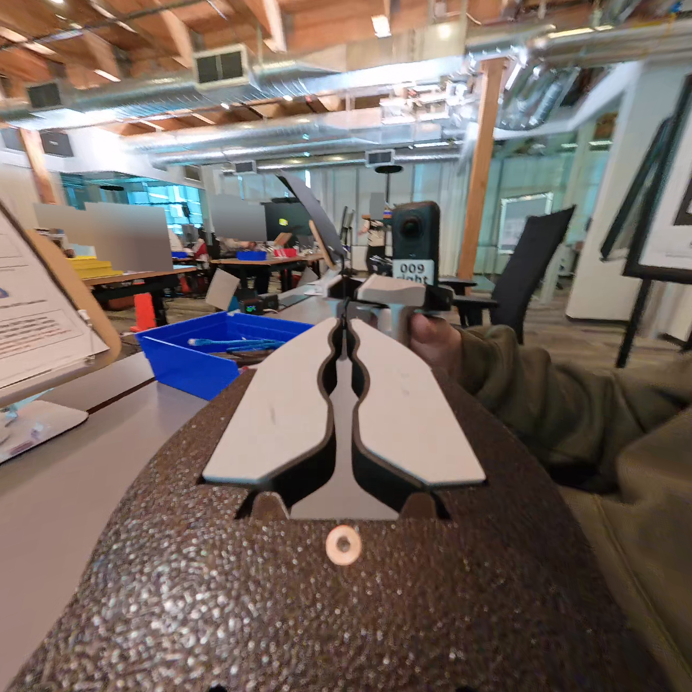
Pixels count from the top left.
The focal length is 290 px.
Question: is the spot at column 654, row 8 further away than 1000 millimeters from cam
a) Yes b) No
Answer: a

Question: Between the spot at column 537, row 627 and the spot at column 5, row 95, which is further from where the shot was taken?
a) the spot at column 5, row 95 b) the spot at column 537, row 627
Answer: a

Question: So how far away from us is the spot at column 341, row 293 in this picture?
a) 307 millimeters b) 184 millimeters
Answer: b

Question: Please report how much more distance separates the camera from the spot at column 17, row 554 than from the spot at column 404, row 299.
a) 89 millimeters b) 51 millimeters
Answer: a

